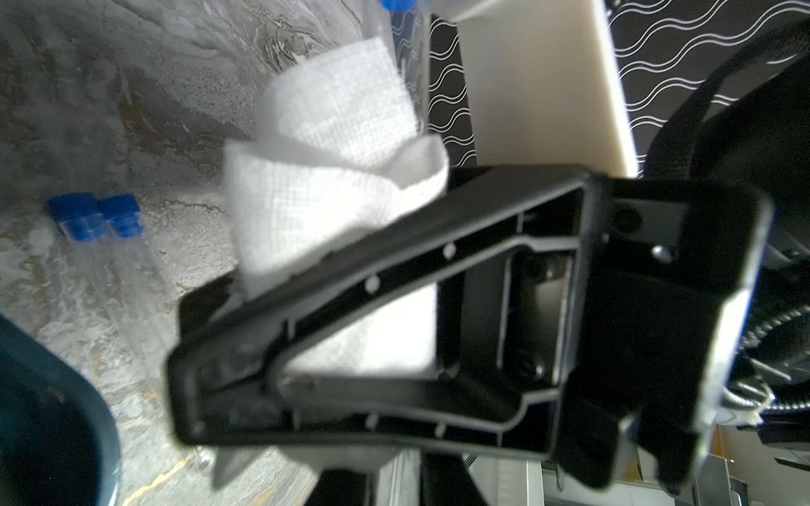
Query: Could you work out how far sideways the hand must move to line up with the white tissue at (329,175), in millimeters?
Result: 14 millimeters to the left
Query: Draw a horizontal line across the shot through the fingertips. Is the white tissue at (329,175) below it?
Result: no
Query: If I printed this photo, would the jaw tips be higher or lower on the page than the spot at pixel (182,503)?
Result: higher
